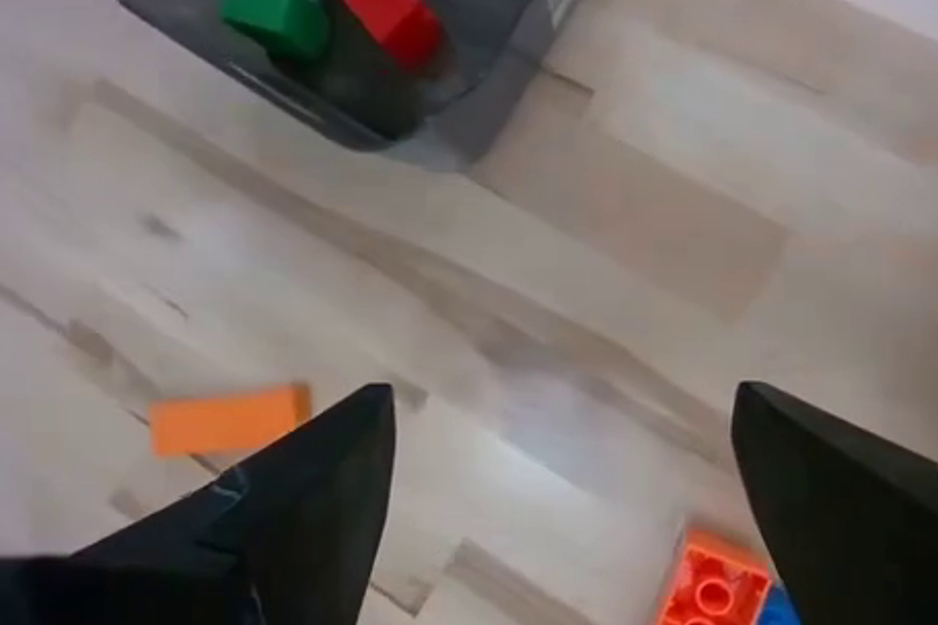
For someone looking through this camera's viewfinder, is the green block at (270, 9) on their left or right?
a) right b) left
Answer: b
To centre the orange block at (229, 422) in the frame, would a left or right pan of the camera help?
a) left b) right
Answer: a
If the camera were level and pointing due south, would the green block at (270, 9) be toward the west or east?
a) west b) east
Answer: b
